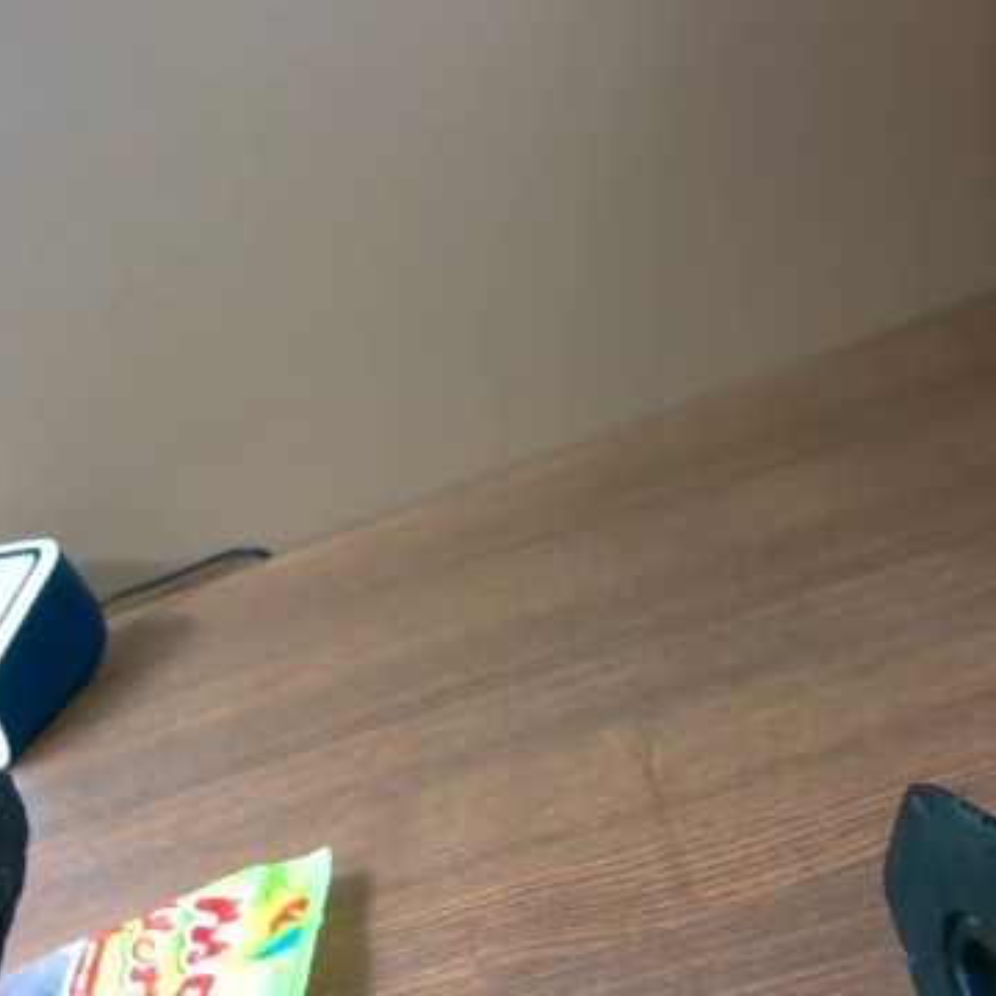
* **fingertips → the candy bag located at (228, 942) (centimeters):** 25
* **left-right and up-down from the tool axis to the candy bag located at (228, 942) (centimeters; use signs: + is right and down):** -8, 19
